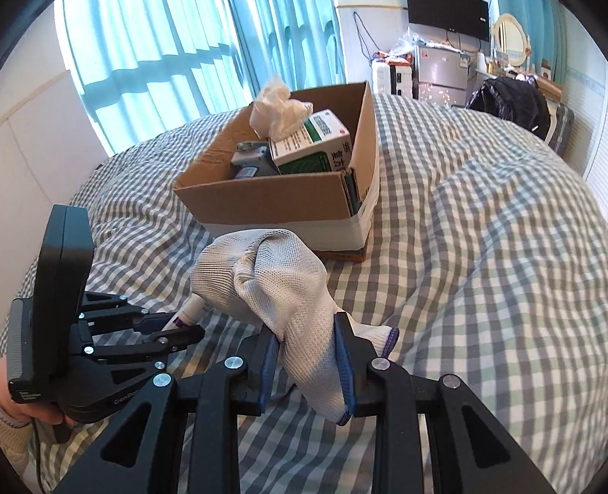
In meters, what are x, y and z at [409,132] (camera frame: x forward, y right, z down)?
(0.360, 0.185, -0.204)

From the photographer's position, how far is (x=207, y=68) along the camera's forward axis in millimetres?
1291

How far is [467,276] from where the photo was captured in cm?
19.0

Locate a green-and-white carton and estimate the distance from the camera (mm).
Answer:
(317, 146), 216 mm

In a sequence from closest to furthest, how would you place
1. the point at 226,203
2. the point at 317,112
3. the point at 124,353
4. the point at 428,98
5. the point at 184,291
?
the point at 124,353 < the point at 226,203 < the point at 184,291 < the point at 317,112 < the point at 428,98

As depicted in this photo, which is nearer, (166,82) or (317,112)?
(317,112)

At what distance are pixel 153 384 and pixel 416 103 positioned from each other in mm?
624

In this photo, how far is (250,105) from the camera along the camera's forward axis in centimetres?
32.4

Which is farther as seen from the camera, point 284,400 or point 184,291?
point 184,291

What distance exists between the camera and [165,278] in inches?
11.05

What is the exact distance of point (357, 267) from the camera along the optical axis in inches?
9.08

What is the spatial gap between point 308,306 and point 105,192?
0.53 meters

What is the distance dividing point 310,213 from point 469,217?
18.8 centimetres

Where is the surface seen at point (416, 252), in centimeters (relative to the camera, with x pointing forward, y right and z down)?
(22.7, 11.5, 0.4)

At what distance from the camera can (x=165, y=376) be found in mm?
64

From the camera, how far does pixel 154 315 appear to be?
17.4 centimetres

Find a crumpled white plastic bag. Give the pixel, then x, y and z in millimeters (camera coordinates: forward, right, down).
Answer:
(279,108), at (203, -24, -133)

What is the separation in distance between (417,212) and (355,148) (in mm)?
135

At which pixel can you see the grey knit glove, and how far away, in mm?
(276, 281), 102 mm

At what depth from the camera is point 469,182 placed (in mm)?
264
